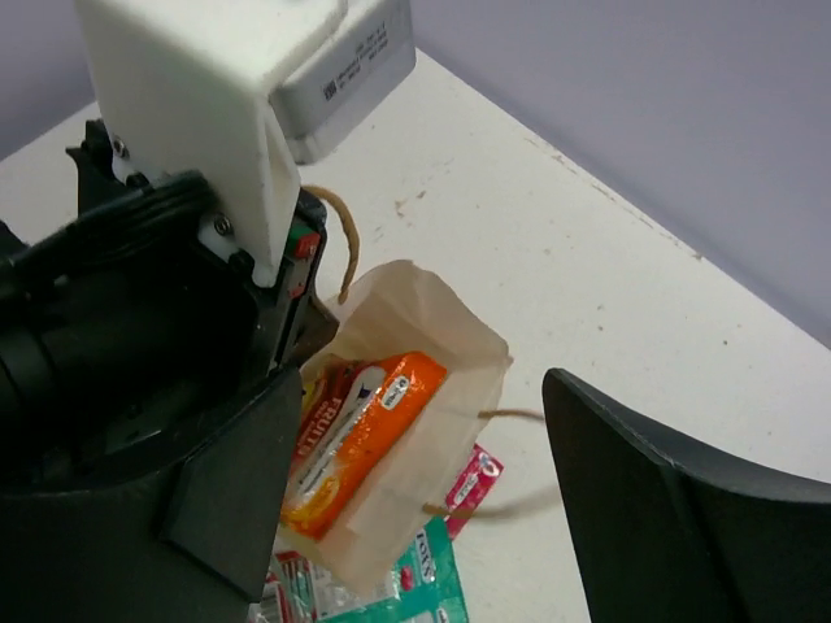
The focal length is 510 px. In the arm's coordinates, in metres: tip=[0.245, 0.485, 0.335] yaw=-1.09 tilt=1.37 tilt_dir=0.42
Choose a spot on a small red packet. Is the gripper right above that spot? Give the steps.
Small red packet: at (481, 474)
Going straight down, the gripper lands at: (315, 515)
Gap right in the picture: about 0.147 m
Gap up in the picture: about 0.041 m
Picture right, in the arm's axes = (cos(yaw), sin(yaw)) = (cos(-1.09), sin(-1.09)) = (0.462, -0.887)
Picture up, in the arm's axes = (-sin(yaw), cos(yaw)) = (0.887, 0.462)
Move = gap right * picture right + gap up * picture up = 0.147 * (0.462, -0.887) + 0.041 * (0.887, 0.462) = (0.104, -0.111) m
Goal = tip + move = (0.245, 0.485) + (0.104, -0.111) = (0.349, 0.374) m
Distance to move = sqrt(0.104^2 + (-0.111)^2) = 0.152 m
Lined up (within 0.02 m)? 0.152 >= 0.02, so no
